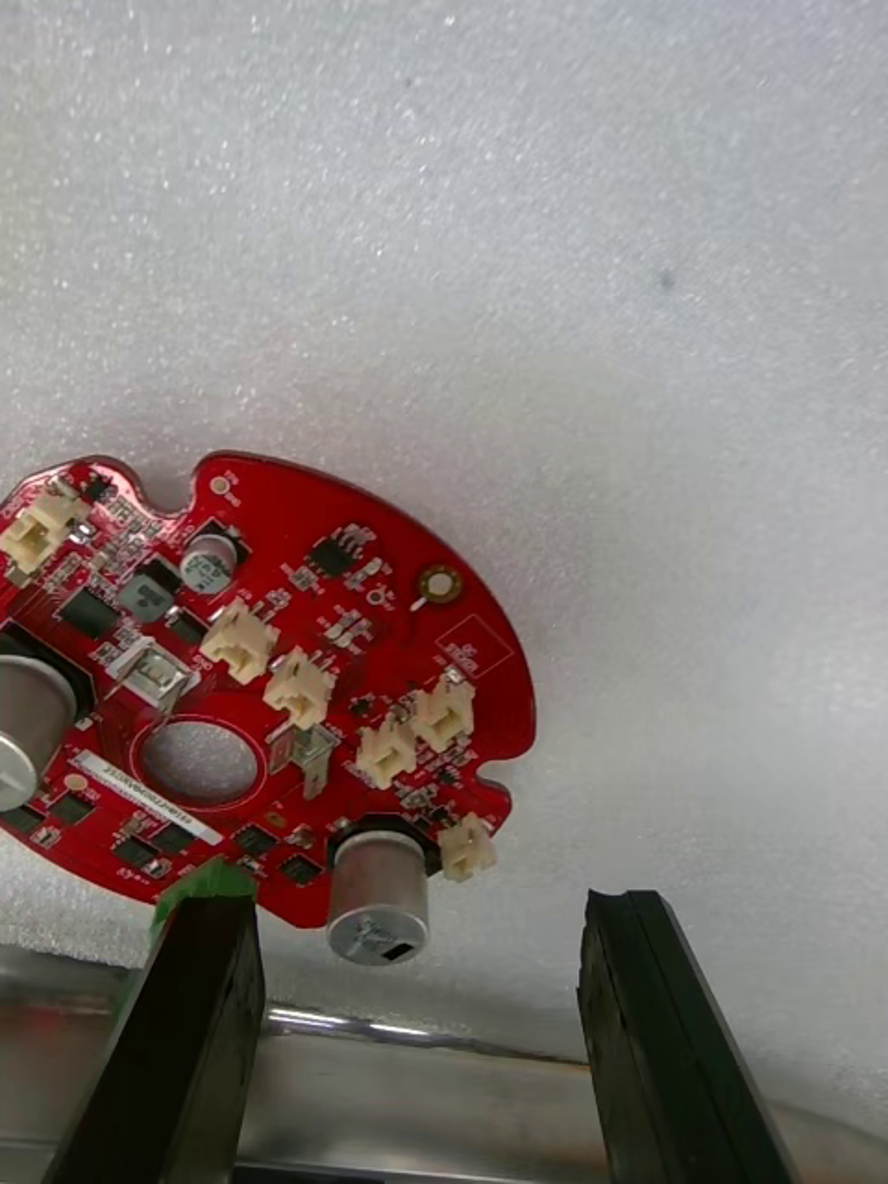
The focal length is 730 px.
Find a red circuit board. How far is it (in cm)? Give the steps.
Position in the image: (378, 631)
Endpoints: (93, 690), (531, 690)
Apparent size = 531 - 93 = 438 px
True size ≈ 6.5 cm
Distance = focal length · true size / apparent size = 730 · 6.5 / 438 = 10.8 cm
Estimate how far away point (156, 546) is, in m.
0.094
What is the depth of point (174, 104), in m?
0.086
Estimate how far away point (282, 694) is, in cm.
10.1
